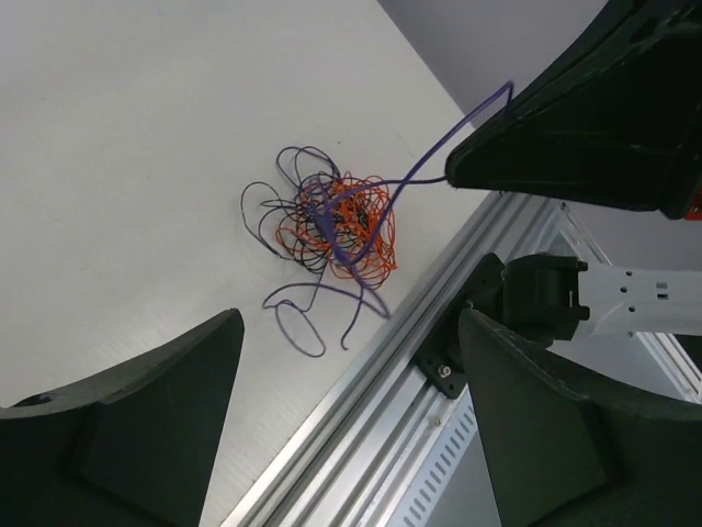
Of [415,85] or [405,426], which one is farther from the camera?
[415,85]

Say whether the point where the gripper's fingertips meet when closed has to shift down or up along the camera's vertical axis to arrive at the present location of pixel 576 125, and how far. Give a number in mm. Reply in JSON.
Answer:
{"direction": "up", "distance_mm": 72}

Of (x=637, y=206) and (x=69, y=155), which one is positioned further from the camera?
(x=69, y=155)

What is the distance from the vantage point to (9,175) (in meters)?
0.331

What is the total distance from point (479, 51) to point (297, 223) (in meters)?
0.418

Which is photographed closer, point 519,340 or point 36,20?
point 519,340

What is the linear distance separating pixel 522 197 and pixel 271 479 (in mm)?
514

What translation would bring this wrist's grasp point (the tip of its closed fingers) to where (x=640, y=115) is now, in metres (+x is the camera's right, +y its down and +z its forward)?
(0.107, -0.074, 0.007)

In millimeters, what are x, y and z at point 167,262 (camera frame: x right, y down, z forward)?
(-162, -6, 373)

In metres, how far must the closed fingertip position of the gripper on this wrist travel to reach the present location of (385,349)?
0.322

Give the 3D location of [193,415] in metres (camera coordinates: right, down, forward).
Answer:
(-0.040, 0.036, 0.107)

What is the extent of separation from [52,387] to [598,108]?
37.6cm

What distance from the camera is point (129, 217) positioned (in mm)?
367

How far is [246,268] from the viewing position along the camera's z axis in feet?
1.337

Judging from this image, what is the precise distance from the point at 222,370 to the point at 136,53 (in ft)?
1.324

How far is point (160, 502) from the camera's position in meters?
0.089

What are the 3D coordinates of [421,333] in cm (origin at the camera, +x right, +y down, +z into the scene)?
(7.6, 7.0, 48.3)

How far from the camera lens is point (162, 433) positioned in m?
0.090

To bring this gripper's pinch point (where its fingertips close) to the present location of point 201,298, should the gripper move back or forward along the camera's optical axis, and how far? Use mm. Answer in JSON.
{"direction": "forward", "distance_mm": 230}

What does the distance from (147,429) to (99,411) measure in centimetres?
1.8

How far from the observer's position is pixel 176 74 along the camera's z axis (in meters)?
0.422

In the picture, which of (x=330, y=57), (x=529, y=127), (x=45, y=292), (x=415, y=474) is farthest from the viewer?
(x=330, y=57)

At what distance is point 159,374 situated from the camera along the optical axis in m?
0.089

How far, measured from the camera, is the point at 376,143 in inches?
20.97

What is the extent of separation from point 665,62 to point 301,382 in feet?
1.151

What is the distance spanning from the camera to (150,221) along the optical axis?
375mm

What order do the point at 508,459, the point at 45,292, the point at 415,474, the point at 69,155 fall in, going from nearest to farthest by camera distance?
the point at 508,459 < the point at 45,292 < the point at 69,155 < the point at 415,474
